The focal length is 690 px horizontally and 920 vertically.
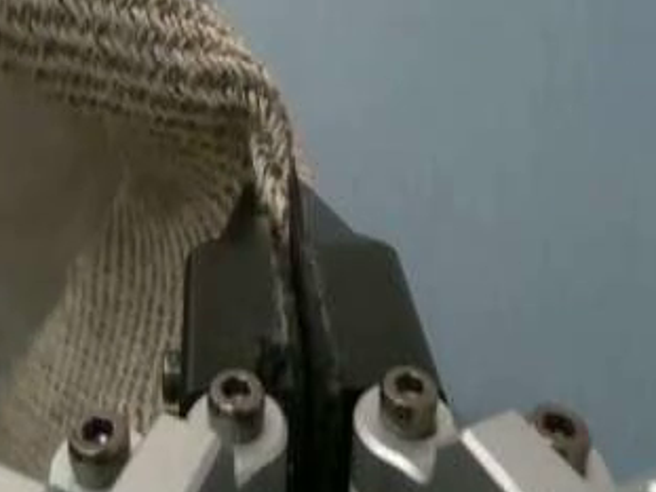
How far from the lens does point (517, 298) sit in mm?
517

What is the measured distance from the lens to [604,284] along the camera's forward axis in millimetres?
459

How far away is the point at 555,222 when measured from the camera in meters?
0.482

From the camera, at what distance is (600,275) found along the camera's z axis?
1.513ft

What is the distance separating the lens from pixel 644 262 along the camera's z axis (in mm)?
437

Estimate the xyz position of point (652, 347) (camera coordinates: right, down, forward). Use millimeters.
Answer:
(188, 44, 440)

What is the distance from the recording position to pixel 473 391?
0.569 metres

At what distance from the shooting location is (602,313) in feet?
1.522

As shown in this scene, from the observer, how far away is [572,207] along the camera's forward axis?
0.470m

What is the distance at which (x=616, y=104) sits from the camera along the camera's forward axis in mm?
434
